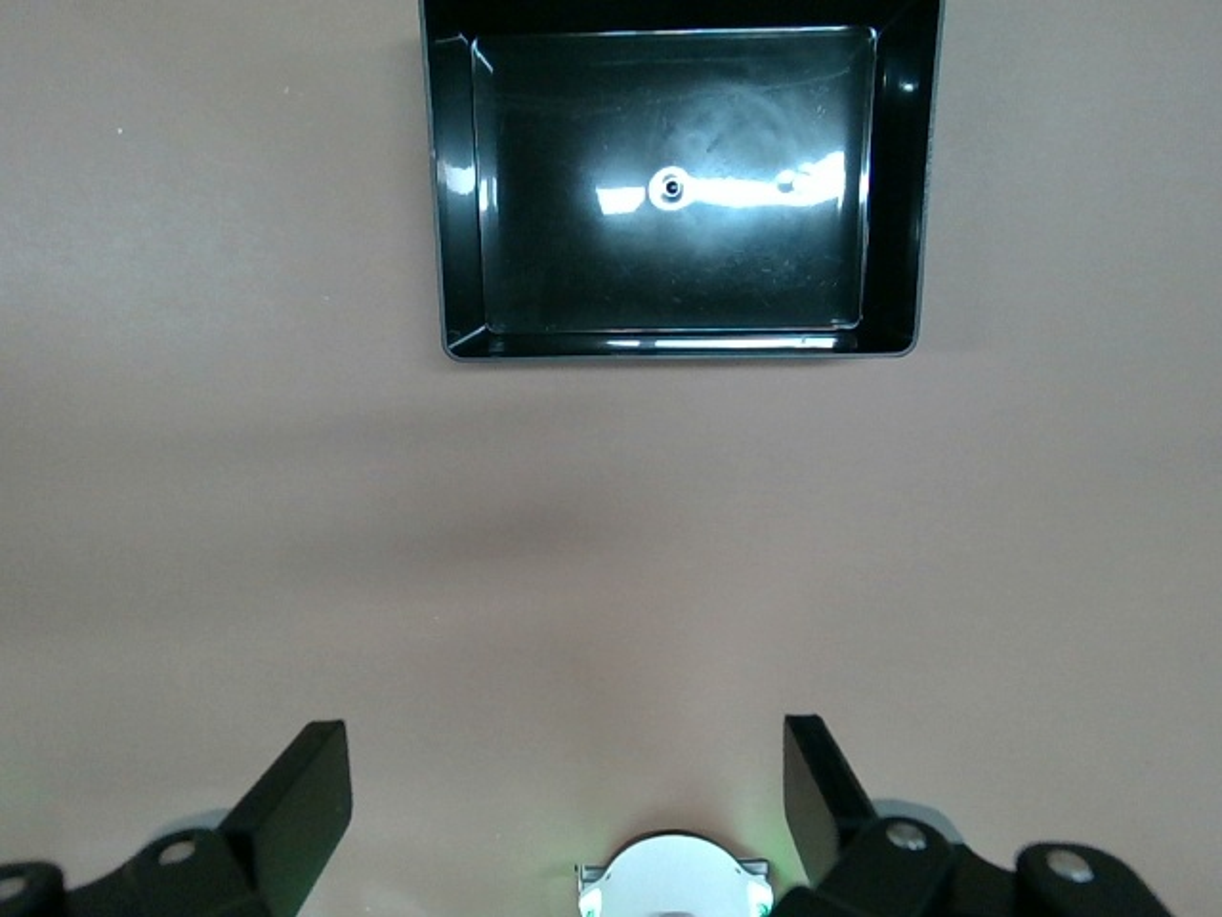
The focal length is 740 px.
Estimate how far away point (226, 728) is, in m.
0.71
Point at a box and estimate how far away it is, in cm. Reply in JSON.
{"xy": [898, 191], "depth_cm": 52.3}
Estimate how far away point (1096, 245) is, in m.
0.56
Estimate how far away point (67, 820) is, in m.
0.75
